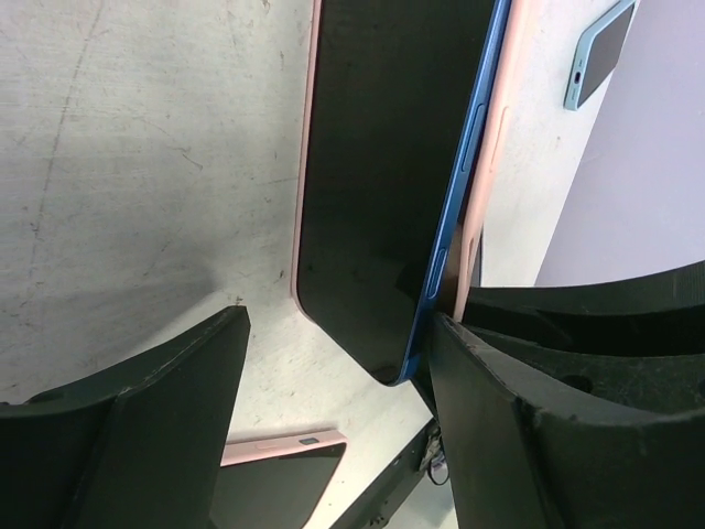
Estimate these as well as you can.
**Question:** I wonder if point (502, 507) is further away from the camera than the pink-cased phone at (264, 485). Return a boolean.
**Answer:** false

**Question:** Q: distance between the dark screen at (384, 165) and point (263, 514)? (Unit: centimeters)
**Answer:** 20.4 cm

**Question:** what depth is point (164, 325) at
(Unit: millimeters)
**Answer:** 148 mm

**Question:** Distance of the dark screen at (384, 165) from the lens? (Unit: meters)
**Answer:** 0.137 m

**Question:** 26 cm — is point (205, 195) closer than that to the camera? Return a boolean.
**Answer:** true

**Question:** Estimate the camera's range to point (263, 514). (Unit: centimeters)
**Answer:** 23.7 cm

